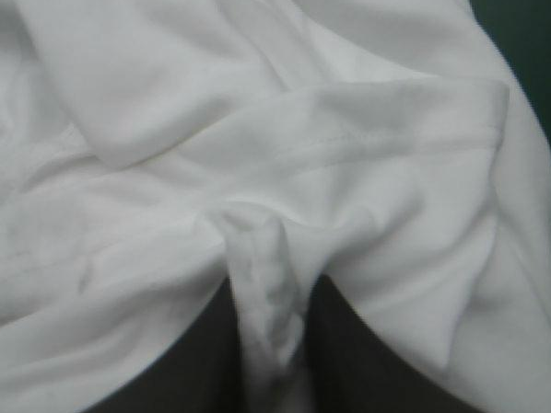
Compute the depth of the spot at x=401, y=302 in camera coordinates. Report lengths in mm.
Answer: about 123mm
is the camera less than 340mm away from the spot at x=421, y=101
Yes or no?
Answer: yes
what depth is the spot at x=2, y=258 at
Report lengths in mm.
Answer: about 129mm
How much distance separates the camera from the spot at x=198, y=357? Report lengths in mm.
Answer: about 80mm
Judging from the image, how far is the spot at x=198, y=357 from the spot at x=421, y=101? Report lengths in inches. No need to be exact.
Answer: about 4in
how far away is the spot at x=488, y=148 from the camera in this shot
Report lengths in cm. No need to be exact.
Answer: about 14cm
